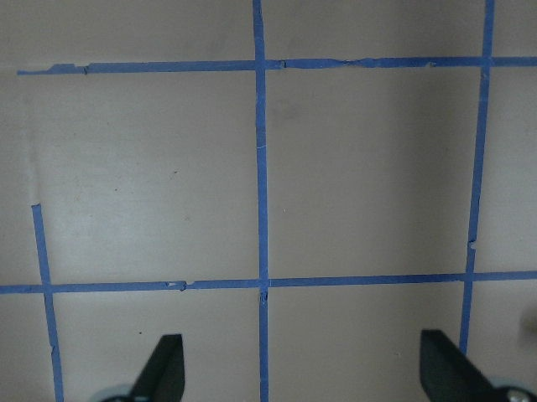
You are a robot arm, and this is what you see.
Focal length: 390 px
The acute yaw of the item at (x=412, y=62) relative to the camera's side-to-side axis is 1 degree.
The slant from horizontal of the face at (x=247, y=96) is 0 degrees.
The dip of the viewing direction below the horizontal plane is 79 degrees.
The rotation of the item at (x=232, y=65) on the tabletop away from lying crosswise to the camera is 1 degree.
